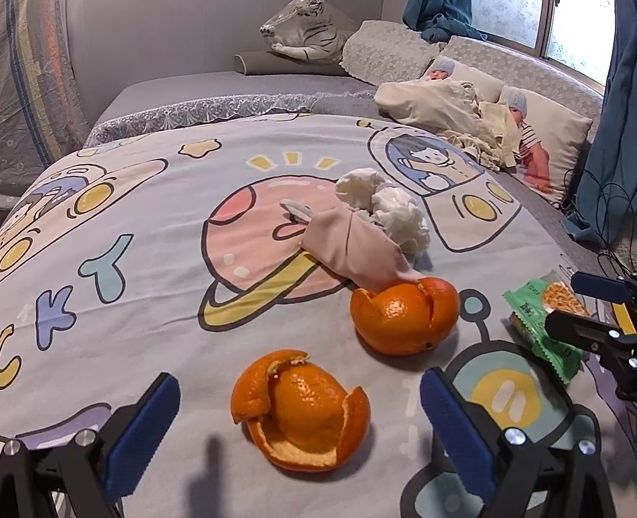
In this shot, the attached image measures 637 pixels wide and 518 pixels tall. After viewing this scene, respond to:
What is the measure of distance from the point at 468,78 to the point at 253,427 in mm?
1367

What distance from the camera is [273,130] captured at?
1.278ft

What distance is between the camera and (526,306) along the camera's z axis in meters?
0.169

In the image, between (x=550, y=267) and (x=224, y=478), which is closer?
(x=224, y=478)

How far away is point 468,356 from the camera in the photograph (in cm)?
16.9

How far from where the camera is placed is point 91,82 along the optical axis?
4.217 feet

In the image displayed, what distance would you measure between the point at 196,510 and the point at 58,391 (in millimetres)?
108

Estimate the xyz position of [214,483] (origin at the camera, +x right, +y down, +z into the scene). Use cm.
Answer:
(-4.6, 9.9, 10.0)

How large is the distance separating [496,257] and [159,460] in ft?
0.981

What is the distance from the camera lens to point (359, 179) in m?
0.231

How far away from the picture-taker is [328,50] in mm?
1676

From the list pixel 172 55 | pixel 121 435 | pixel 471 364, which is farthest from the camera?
pixel 172 55

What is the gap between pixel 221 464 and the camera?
0.108 meters

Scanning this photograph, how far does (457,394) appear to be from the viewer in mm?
85

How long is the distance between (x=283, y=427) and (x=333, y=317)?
0.082 meters

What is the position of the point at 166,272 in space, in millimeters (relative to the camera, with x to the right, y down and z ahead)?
(-104, 8, 189)

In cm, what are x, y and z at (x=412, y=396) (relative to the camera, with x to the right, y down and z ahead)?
(5.3, 7.4, 14.8)

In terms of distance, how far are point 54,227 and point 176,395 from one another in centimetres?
25.2

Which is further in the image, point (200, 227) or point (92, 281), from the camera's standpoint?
point (200, 227)

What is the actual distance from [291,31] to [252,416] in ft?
6.914

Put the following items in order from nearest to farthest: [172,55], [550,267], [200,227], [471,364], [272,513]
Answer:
[272,513], [471,364], [200,227], [550,267], [172,55]

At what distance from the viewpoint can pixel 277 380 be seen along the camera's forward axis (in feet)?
0.398

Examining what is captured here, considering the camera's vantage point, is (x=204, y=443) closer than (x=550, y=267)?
Yes
